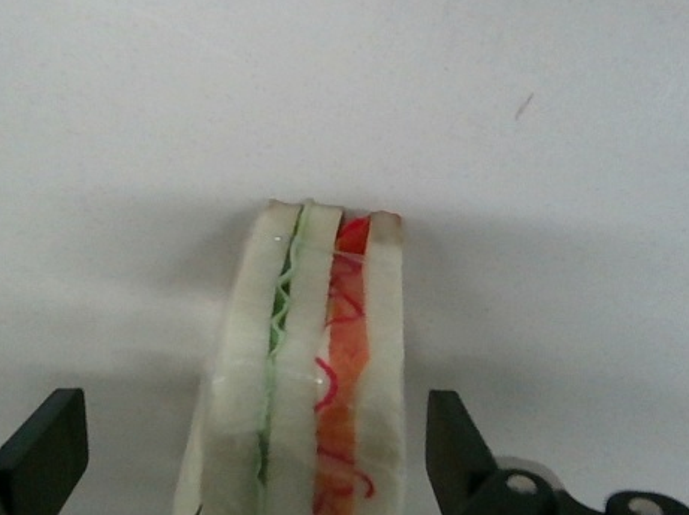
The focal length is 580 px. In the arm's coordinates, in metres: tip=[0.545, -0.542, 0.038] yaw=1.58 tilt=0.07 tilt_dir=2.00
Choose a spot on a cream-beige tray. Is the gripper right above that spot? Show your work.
Cream-beige tray: at (121, 73)
Spot straight below the gripper: (261, 399)
Offset right in the image ≈ -0.042 m
Offset up in the image ≈ 0.093 m
Image right, in the arm's axes = (cos(yaw), sin(yaw)) = (cos(1.58), sin(1.58)) = (-0.009, 1.000)
Image up, in the arm's axes = (-sin(yaw), cos(yaw)) = (-1.000, -0.009)
Move = offset right × image right + offset up × image up = -0.042 × (-0.009, 1.000) + 0.093 × (-1.000, -0.009) = (-0.093, -0.043) m
New position = tip + move = (0.545, -0.542) + (-0.093, -0.043) = (0.452, -0.585) m
Distance to move = √((-0.093)² + (-0.043)²) = 0.102 m
Lined up (within 0.02 m)? 0.102 ≥ 0.02, so no
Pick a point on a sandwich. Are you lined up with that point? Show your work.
Sandwich: at (307, 372)
Spot straight below the gripper: (261, 399)
Offset right in the image ≈ 0.010 m
Offset up in the image ≈ 0.024 m
Image right, in the arm's axes = (cos(yaw), sin(yaw)) = (cos(1.58), sin(1.58)) = (-0.009, 1.000)
Image up, in the arm's axes = (-sin(yaw), cos(yaw)) = (-1.000, -0.009)
Move = offset right × image right + offset up × image up = 0.010 × (-0.009, 1.000) + 0.024 × (-1.000, -0.009) = (-0.024, 0.010) m
New position = tip + move = (0.545, -0.542) + (-0.024, 0.010) = (0.521, -0.532) m
Distance to move = √((-0.024)² + 0.010²) = 0.026 m
Lined up (within 0.02 m)? 0.026 ≥ 0.02, so no
